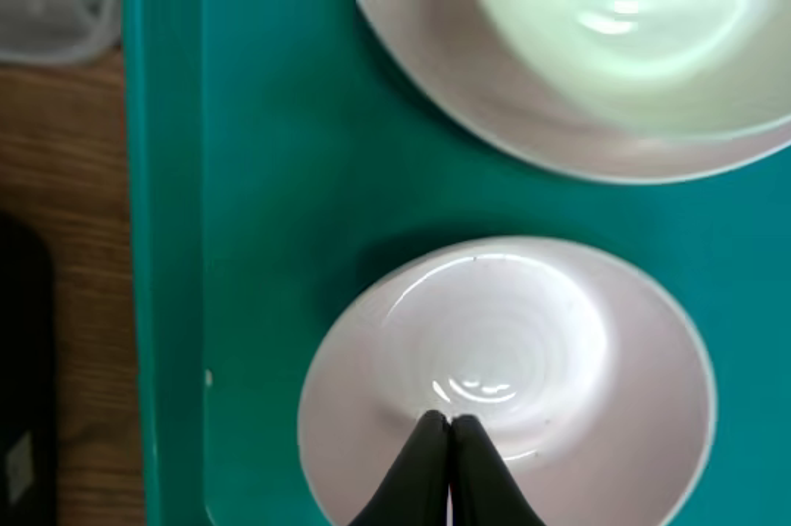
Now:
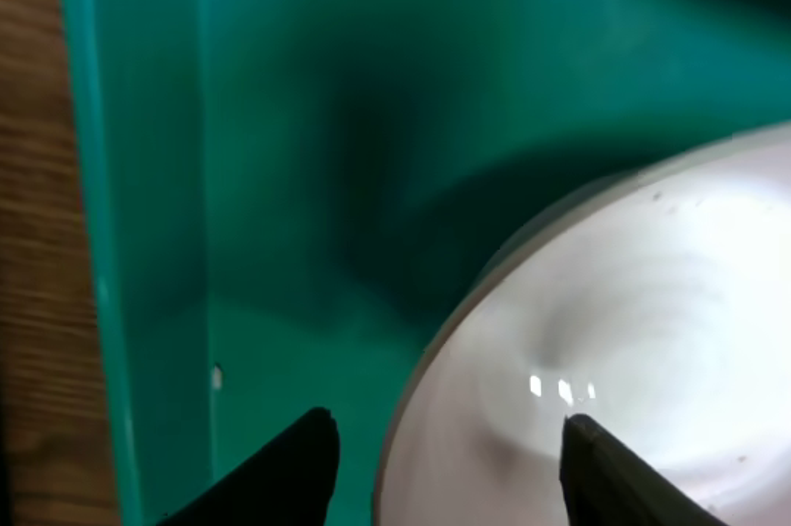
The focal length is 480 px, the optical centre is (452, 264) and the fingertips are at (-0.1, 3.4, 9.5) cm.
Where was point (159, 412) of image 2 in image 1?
[172, 400]
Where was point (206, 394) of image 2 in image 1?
[201, 389]
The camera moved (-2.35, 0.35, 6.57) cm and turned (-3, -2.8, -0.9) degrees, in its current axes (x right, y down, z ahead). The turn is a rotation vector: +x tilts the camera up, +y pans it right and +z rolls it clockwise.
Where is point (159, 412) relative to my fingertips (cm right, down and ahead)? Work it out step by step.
In image 1: (172, 400)
Lens distortion: small
Without the rotation = (172, 400) rotated by (3, 2.8, 0.9) degrees = (204, 366)
Parallax in y = 366 - 412 = -46 px
Pixels from centre = 366 - 264 = 102 px
Depth = (focal length · move down - pixels from centre · move ahead) / parallax = (480 · 0.35 - 102 · 6.57) / (-46) = (168 - 670.14) / (-46) = -502.14 / (-46) = 10.9 cm
Right of the camera = (x - centre x) · depth / focal length = (159 - 452) · 10.9 / 480 = -6.7 cm
Down from the camera = (y - centre y) · depth / focal length = (412 - 264) · 10.9 / 480 = 3.4 cm
From the fingertips = (right, down, depth) - fingertips = (-6.7, 3.4, 10.9) - (-0.1, 3.4, 9.5) = (-6.6, 0.0, 1.4) cm
Between the fingers? no
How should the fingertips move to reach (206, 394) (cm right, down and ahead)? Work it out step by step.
In image 1: (201, 389)
Lens distortion: small
Without the rotation = (201, 389) rotated by (3, 2.8, 0.9) degrees = (231, 356)
Parallax in y = 356 - 394 = -38 px
Pixels from centre = 356 - 264 = 92 px
Depth = (focal length · move down - pixels from centre · move ahead) / parallax = (480 · 0.35 - 92 · 6.57) / (-38) = (168 - 604.44) / (-38) = -436.44 / (-38) = 11.5 cm
Right of the camera = (x - centre x) · depth / focal length = (206 - 452) · 11.5 / 480 = -5.9 cm
Down from the camera = (y - centre y) · depth / focal length = (394 - 264) · 11.5 / 480 = 3.1 cm
From the fingertips = (right, down, depth) - fingertips = (-5.9, 3.1, 11.5) - (-0.1, 3.4, 9.5) = (-5.8, -0.3, 2.0) cm
Between the fingers? no
